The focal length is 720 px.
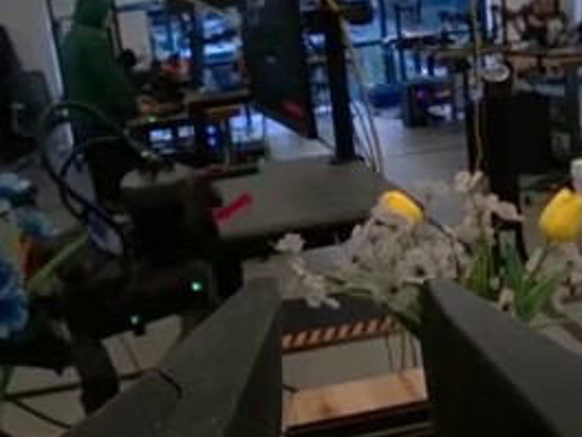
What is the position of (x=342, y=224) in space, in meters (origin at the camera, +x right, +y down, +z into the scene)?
(0.090, 0.008, 1.249)

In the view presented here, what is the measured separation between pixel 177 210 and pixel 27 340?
162 millimetres

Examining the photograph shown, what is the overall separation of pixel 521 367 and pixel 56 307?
559mm

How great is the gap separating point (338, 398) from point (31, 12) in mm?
5317

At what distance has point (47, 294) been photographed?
59.0cm

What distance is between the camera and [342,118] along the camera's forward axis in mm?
1614

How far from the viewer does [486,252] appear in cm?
65.0

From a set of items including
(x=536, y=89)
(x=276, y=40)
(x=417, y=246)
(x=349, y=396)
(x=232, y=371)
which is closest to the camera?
(x=232, y=371)

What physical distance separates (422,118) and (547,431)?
6032 mm

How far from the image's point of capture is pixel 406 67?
5.881 metres

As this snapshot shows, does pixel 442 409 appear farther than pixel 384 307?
No

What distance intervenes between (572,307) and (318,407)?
236.6 cm

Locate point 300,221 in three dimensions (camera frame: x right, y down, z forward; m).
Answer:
(0.017, 0.004, 1.257)

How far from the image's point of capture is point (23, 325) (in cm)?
57.9

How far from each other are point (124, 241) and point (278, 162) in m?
1.241

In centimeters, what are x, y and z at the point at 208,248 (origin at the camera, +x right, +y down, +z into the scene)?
(-7.4, 2.6, 64.3)

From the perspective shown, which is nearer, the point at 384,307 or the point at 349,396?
the point at 384,307

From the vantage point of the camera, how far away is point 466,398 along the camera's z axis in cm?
8.8

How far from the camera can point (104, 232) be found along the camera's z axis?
60.9 centimetres

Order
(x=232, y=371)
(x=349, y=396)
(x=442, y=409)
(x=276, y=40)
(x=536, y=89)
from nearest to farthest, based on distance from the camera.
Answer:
(x=232, y=371) < (x=442, y=409) < (x=349, y=396) < (x=276, y=40) < (x=536, y=89)

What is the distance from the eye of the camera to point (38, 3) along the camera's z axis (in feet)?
17.896

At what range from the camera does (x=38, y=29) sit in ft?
18.014
